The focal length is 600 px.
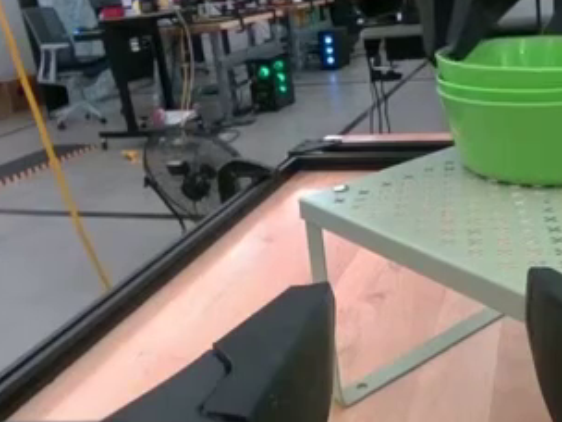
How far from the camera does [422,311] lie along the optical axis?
441mm

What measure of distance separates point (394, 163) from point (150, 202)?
105.74 inches

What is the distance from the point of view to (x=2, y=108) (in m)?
5.630

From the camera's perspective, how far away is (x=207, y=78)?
4.707m

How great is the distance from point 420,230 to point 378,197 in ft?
0.168

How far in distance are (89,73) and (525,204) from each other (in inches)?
208.05

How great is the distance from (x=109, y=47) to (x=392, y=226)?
14.167 feet

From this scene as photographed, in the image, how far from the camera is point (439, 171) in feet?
1.091

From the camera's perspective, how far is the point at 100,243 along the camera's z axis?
2.892 meters

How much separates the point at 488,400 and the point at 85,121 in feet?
17.204

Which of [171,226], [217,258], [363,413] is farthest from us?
[171,226]

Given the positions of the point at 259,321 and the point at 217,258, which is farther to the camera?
the point at 217,258

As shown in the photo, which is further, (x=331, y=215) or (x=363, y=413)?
(x=363, y=413)

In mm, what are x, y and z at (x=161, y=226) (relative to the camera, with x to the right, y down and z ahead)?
(-550, 71, 2951)

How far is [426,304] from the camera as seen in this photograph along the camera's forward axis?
44.8cm

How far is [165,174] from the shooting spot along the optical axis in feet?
8.666

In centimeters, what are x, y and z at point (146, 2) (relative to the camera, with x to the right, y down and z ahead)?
(-85.3, -135.0, 397.6)

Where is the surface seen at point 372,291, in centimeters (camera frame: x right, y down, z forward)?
(7.5, 6.5, 48.1)

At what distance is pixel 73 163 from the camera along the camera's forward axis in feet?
14.192

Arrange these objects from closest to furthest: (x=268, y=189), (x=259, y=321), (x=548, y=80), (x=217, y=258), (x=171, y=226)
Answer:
(x=259, y=321)
(x=548, y=80)
(x=217, y=258)
(x=268, y=189)
(x=171, y=226)

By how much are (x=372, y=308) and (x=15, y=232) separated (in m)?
3.065

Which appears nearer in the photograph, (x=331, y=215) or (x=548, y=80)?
(x=548, y=80)

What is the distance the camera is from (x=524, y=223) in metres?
0.248
